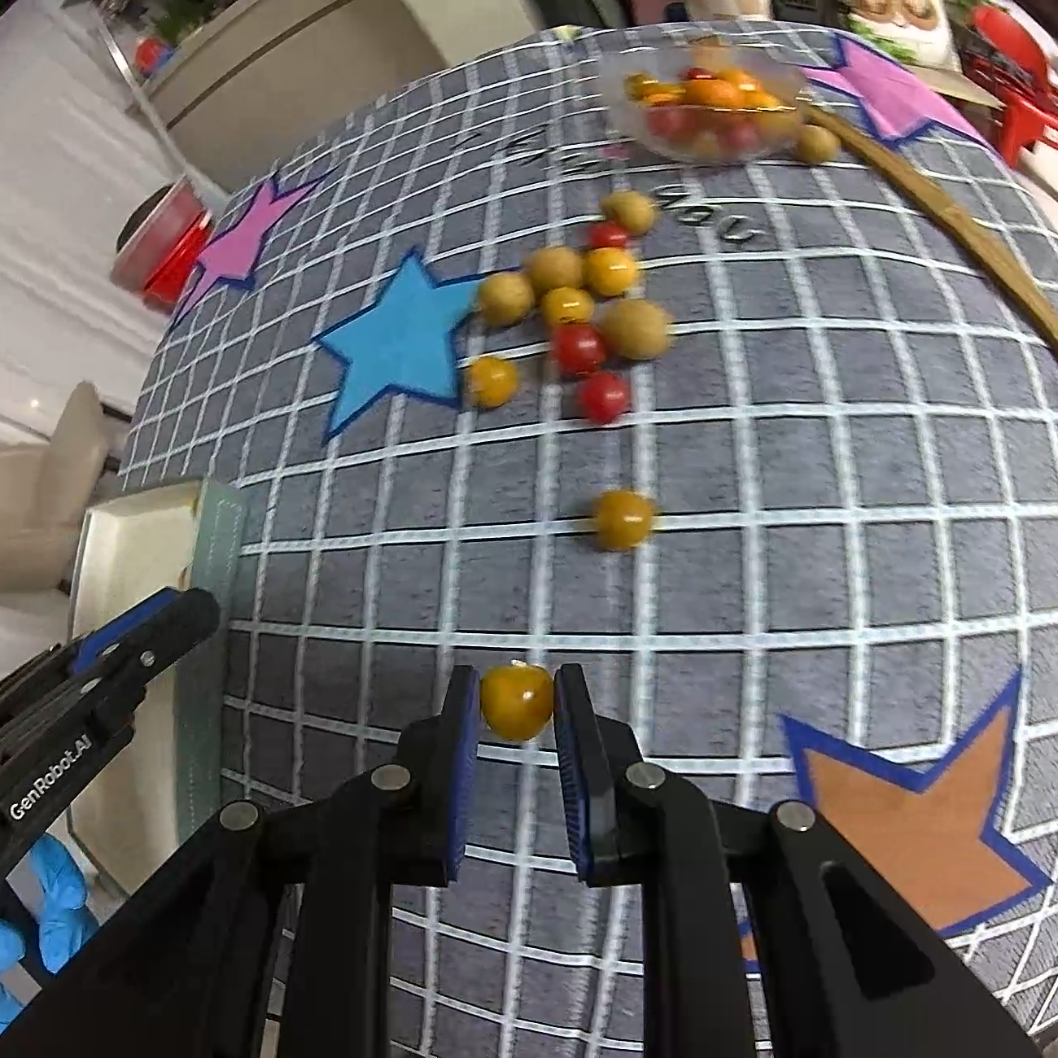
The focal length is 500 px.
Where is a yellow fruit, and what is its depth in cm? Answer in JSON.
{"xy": [514, 692], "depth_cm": 12.3}
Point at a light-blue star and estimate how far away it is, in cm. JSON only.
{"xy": [396, 347], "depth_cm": 25.0}
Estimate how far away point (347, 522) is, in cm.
23.4
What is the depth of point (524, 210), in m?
0.24
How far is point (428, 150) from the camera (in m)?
0.30
